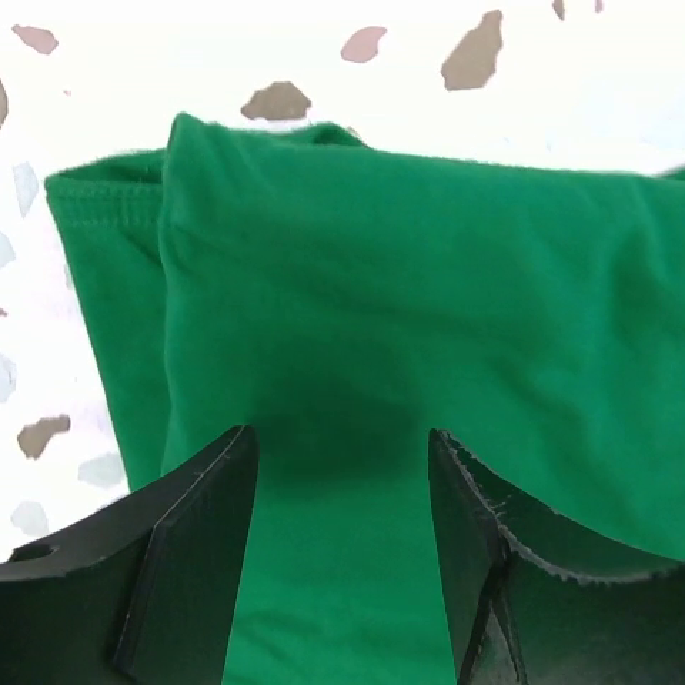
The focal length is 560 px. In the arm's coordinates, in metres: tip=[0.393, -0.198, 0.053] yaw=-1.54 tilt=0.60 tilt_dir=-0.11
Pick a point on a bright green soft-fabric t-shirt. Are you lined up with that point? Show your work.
Bright green soft-fabric t-shirt: pixel (310, 286)
Where the gripper would land, going straight down: (339, 428)
Gap right in the image: about -0.007 m
Gap up in the image: about 0.041 m
Image right, in the arm's axes = (cos(yaw), sin(yaw)) = (cos(-1.54), sin(-1.54)) = (0.031, -1.000)
Image up, in the arm's axes = (-sin(yaw), cos(yaw)) = (1.000, 0.031)
Move = gap right * image right + gap up * image up = -0.007 * (0.031, -1.000) + 0.041 * (1.000, 0.031) = (0.041, 0.008) m
Target = tip + move = (0.393, -0.198) + (0.041, 0.008) = (0.434, -0.190) m
Distance to move = sqrt(0.041^2 + 0.008^2) = 0.042 m
Lined up (within 0.02 m)? 0.042 >= 0.02, so no
